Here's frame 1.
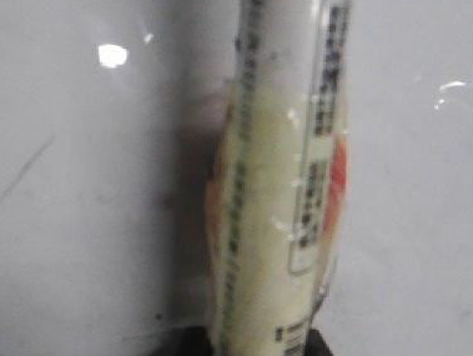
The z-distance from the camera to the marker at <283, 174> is 77 millimetres.
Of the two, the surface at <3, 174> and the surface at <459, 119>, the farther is the surface at <459, 119>.
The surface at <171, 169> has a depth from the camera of 102 millimetres.
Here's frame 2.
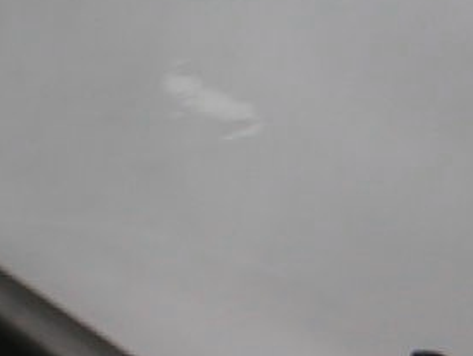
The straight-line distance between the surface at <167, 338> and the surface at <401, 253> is 105 millimetres.
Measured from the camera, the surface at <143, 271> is 350 millimetres away.
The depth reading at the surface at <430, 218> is 294 millimetres.
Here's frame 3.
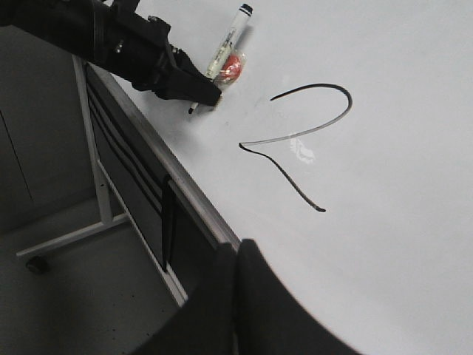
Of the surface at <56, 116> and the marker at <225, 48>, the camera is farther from the surface at <56, 116>.
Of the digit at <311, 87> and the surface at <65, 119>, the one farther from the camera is the surface at <65, 119>.
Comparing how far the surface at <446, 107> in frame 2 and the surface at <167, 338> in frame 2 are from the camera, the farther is the surface at <167, 338> in frame 2.
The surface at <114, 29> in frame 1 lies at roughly 93 millimetres from the camera.
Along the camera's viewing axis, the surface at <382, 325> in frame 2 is 303 millimetres out.
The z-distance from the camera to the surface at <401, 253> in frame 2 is 299 millimetres.
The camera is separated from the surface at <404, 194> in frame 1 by 112 millimetres.
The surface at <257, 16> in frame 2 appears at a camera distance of 325 millimetres.
